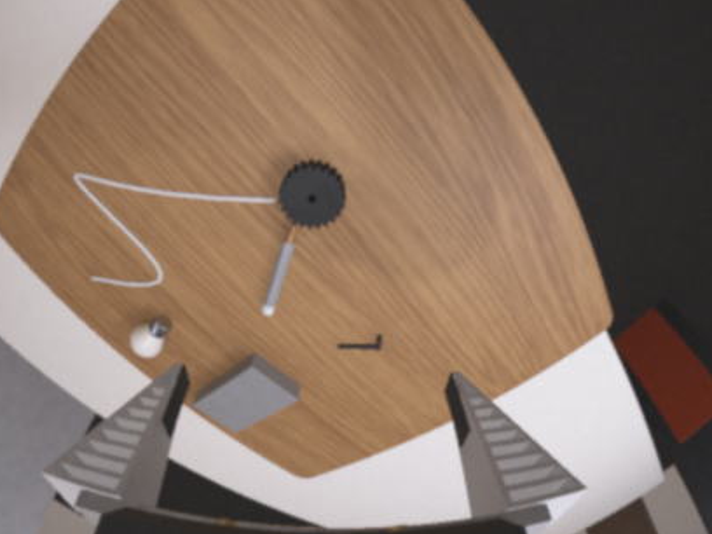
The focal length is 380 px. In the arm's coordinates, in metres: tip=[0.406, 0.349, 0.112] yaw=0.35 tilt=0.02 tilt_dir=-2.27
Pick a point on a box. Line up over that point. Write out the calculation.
Box: at (246, 393)
Where the gripper would land: (327, 209)
Offset right in the picture ≈ -0.071 m
Offset up in the picture ≈ -0.191 m
Picture right, in the arm's axes = (cos(yaw), sin(yaw)) = (cos(0.35), sin(0.35)) = (0.939, 0.343)
Picture up, in the arm's axes = (-sin(yaw), cos(yaw)) = (-0.343, 0.939)
Move = offset right × picture right + offset up × picture up = -0.071 × (0.939, 0.343) + (-0.191) × (-0.343, 0.939) = (-0.001, -0.204) m
Goal = tip + move = (0.406, 0.349) + (-0.001, -0.204) = (0.405, 0.145) m
Length of the move = √((-0.001)² + (-0.204)²) = 0.204 m
Lined up to begin with (within 0.02 m)? 0.204 ≥ 0.02, so no
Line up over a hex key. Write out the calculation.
Hex key: at (363, 346)
Where the gripper would land: (327, 209)
Offset right in the picture ≈ 0.037 m
Offset up in the picture ≈ -0.136 m
Picture right, in the arm's axes = (cos(yaw), sin(yaw)) = (cos(0.35), sin(0.35)) = (0.939, 0.343)
Picture up, in the arm's axes = (-sin(yaw), cos(yaw)) = (-0.343, 0.939)
Move = offset right × picture right + offset up × picture up = 0.037 × (0.939, 0.343) + (-0.136) × (-0.343, 0.939) = (0.081, -0.115) m
Goal = tip + move = (0.406, 0.349) + (0.081, -0.115) = (0.487, 0.234) m
Length of the move = √(0.081² + (-0.115)²) = 0.141 m
Lined up to begin with (within 0.02 m)? 0.141 ≥ 0.02, so no
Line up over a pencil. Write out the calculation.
Pencil: at (280, 271)
Where the gripper would land: (327, 209)
Offset right in the picture ≈ -0.035 m
Offset up in the picture ≈ -0.058 m
Picture right, in the arm's axes = (cos(yaw), sin(yaw)) = (cos(0.35), sin(0.35)) = (0.939, 0.343)
Picture up, in the arm's axes = (-sin(yaw), cos(yaw)) = (-0.343, 0.939)
Move = offset right × picture right + offset up × picture up = -0.035 × (0.939, 0.343) + (-0.058) × (-0.343, 0.939) = (-0.013, -0.066) m
Goal = tip + move = (0.406, 0.349) + (-0.013, -0.066) = (0.393, 0.283) m
Length of the move = √((-0.013)² + (-0.066)²) = 0.067 m
Lined up to begin with (within 0.02 m)? 0.067 ≥ 0.02, so no
